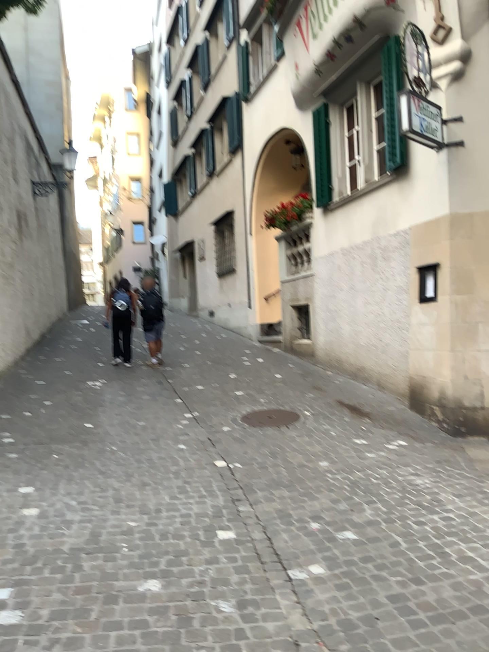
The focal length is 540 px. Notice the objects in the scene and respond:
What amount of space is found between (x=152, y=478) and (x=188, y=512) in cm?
72

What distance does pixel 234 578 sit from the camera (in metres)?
2.76

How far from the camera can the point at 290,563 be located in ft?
9.58

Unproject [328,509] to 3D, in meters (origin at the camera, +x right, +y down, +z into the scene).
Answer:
(0.57, 1.28, 3.63)

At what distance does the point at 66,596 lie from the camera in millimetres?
2541

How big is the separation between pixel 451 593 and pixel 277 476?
6.33 ft

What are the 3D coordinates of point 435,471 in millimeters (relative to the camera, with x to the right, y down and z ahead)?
(1529, 1213, 4305)

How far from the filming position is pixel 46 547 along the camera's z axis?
3.02 m

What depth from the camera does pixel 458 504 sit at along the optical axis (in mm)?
3611

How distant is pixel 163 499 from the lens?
3811mm

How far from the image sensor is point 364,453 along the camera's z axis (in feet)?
15.8

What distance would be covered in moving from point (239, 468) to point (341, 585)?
1927mm

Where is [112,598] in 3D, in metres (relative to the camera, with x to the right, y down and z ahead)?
(-0.62, 1.31, 2.53)

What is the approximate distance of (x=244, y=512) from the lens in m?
3.62

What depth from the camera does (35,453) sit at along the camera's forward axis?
4.84 meters
